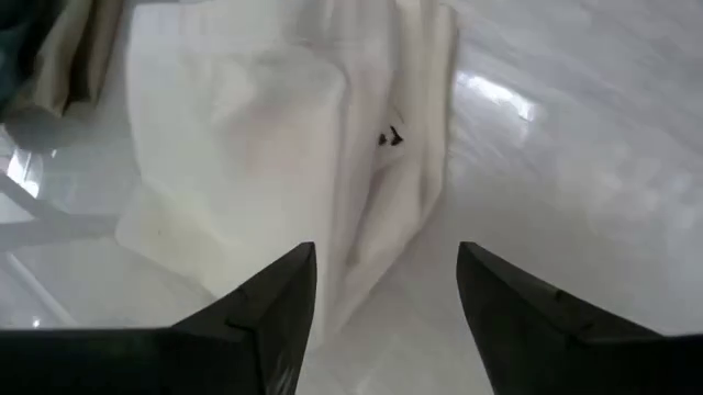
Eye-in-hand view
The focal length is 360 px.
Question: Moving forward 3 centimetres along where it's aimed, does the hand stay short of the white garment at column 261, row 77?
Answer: Yes

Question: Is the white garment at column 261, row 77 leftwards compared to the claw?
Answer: Yes

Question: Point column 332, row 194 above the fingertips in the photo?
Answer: Yes

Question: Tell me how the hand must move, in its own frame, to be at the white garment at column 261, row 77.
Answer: Left: 4.7 centimetres, then up: 5.1 centimetres, then forward: 5.5 centimetres

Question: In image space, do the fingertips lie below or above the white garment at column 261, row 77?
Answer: Below

